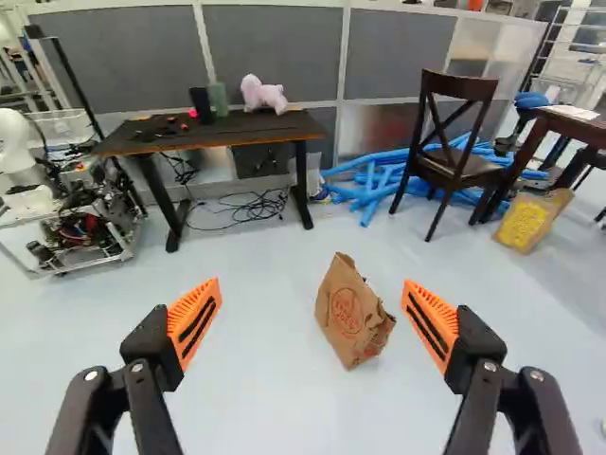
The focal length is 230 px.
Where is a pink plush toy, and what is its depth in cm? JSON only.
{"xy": [262, 93], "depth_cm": 140.9}
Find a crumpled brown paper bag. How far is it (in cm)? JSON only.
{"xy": [352, 314], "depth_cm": 88.4}
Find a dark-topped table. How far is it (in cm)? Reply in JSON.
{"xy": [237, 133], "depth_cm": 115.2}
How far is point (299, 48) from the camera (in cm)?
143.0
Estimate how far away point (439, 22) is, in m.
1.533
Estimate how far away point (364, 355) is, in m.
0.897
